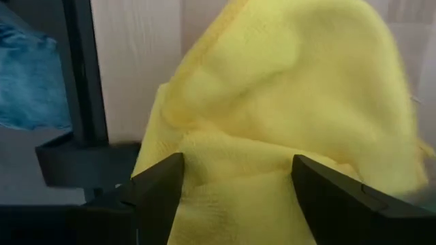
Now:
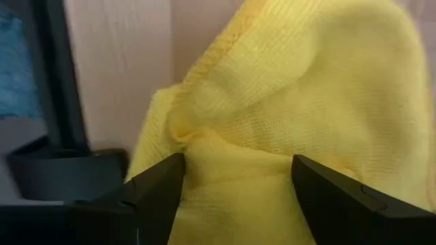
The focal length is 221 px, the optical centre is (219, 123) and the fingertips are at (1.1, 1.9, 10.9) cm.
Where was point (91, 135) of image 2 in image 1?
[110, 131]
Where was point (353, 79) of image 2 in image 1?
[337, 71]
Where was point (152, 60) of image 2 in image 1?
[164, 62]
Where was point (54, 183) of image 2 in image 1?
[76, 173]
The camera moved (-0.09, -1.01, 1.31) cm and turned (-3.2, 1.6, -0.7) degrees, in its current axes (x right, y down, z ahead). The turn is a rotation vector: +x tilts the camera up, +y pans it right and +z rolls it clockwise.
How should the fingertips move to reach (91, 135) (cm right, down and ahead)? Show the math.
In image 1: (110, 131)
Lens distortion: small
Corrected for the turn = (110, 131) rotated by (3.2, -1.6, 0.7) degrees = (102, 117)
Shift in y = 117 - 135 = -18 px
Pixels from centre = 117 - 123 = -6 px
Depth = (focal length * move down - pixels from centre * move ahead) / shift = (221 * (-1.01) - (-6) * 1.31) / (-18) = (-223.21 - (-7.86)) / (-18) = -215.35 / (-18) = 12.0 cm
Right of the camera = (x - centre x) * depth / focal length = (91 - 219) * 12.0 / 221 = -7.0 cm
Down from the camera = (y - centre y) * depth / focal length = (135 - 123) * 12.0 / 221 = 0.7 cm
Offset = (right, down, depth) - fingertips = (-7.0, 0.7, 12.0) - (1.1, 1.9, 10.9) = (-8.1, -1.2, 1.1) cm
Would the fingertips close on that exact spot? no
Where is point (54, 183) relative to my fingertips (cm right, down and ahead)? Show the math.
In image 1: (76, 173)
Lens distortion: small
Corrected for the turn = (76, 173) rotated by (3.2, -1.6, 0.7) degrees = (68, 159)
Shift in y = 159 - 183 = -24 px
Pixels from centre = 159 - 123 = 36 px
Depth = (focal length * move down - pixels from centre * move ahead) / shift = (221 * (-1.01) - 36 * 1.31) / (-24) = (-223.21 - 47.16) / (-24) = -270.37 / (-24) = 11.3 cm
Right of the camera ~ -8.6 cm
Down from the camera ~ 3.1 cm
Offset = (right, down, depth) - fingertips = (-8.6, 3.1, 11.3) - (1.1, 1.9, 10.9) = (-9.7, 1.2, 0.4) cm
Would the fingertips close on that exact spot? no
